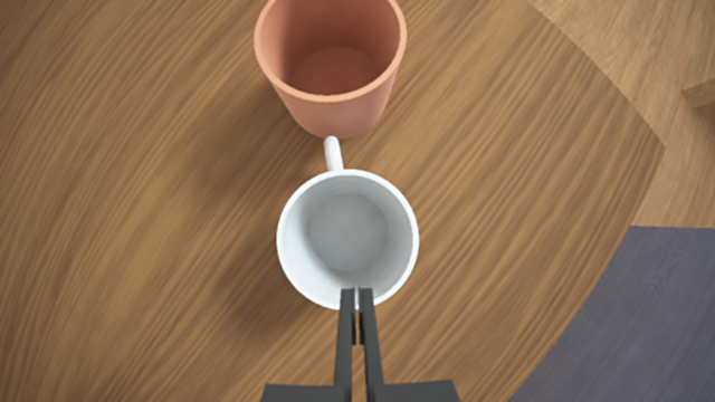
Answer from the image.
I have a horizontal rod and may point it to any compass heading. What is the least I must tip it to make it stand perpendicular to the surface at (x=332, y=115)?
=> about 1 deg
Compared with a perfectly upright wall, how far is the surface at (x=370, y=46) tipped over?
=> about 1 deg
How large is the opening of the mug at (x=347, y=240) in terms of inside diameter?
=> about 8.3 cm
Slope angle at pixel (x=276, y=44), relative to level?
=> about 90 deg
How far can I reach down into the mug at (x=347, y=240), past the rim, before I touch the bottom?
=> about 8.9 cm
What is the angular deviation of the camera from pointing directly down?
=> about 2 deg
